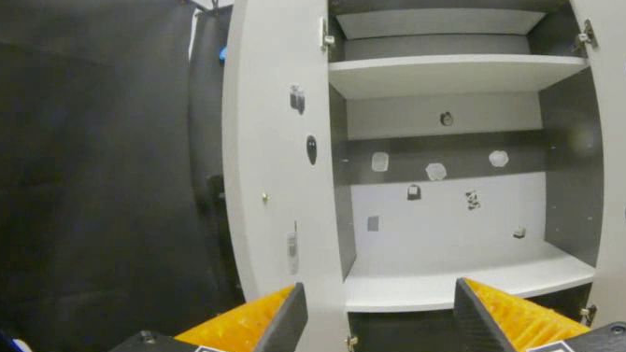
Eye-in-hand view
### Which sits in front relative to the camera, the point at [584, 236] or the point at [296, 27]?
the point at [296, 27]

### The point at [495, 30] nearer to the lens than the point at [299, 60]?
no

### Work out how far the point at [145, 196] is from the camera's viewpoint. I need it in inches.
31.6 inches

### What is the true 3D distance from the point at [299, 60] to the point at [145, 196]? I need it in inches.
28.7 inches

